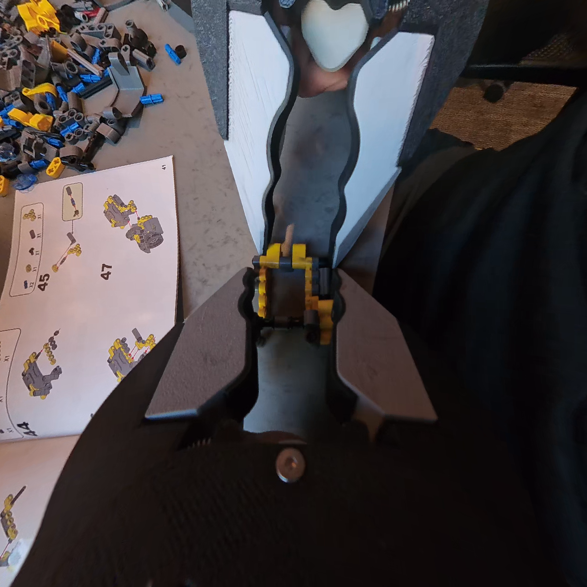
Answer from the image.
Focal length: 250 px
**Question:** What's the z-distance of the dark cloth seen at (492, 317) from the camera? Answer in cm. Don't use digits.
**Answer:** Eleven centimetres.

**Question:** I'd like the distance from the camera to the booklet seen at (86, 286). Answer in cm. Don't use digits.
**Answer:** Sixteen centimetres.

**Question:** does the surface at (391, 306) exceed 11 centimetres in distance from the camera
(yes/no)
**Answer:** Yes.

